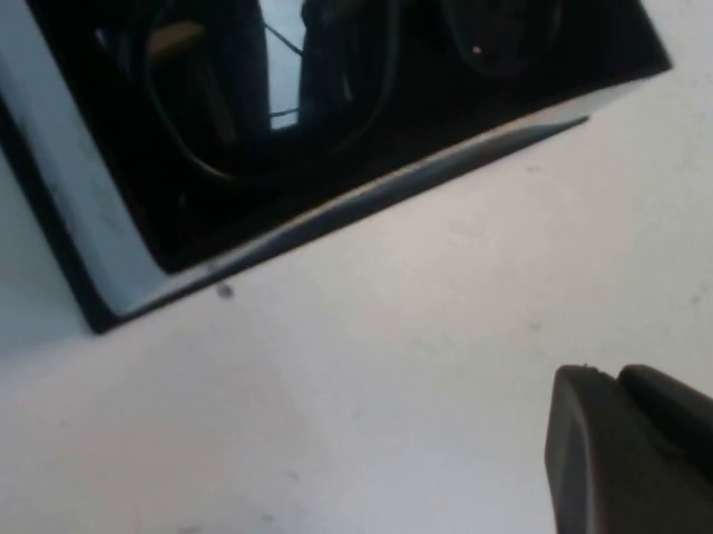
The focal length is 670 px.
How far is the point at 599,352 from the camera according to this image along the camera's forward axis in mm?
192

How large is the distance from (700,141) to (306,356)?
0.181 m

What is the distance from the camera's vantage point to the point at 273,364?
13.7 cm

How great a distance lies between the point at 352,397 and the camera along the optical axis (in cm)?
14.5

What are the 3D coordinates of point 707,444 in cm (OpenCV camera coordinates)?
(4.4, 2.0, 8.5)

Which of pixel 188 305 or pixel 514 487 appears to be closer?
pixel 188 305

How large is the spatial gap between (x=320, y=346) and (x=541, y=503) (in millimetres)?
72

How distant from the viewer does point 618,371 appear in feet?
0.639

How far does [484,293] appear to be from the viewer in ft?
0.568

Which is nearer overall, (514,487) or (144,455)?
(144,455)

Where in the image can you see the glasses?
[280,100]

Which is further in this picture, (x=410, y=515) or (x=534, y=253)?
(x=534, y=253)

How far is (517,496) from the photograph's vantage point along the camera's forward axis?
164 mm

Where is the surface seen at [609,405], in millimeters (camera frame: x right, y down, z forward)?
(36, 17, 96)

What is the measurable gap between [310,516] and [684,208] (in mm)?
170

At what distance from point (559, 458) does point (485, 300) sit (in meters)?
0.068

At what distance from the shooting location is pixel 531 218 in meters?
0.188

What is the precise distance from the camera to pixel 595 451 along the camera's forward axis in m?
0.084

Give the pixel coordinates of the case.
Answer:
(78, 200)
